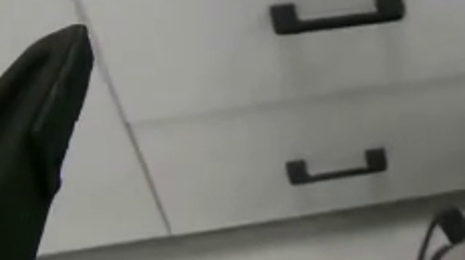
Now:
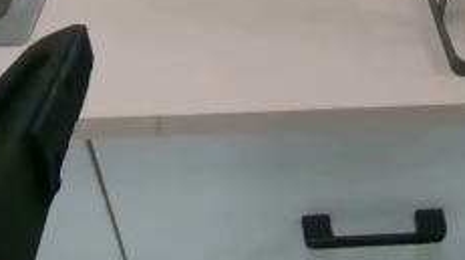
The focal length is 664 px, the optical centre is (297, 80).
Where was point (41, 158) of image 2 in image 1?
on the gripper
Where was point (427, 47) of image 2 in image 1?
out of view
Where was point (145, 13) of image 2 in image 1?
out of view
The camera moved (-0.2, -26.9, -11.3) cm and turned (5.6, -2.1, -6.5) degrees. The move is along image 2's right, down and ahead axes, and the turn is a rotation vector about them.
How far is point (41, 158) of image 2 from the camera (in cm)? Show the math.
Same point in image 1: it moves with the camera, so can't triangulate
Depth ≈ 10.3 cm
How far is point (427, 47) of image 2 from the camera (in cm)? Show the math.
Same point in image 1: out of view, so can't triangulate
Depth ≈ 41.5 cm
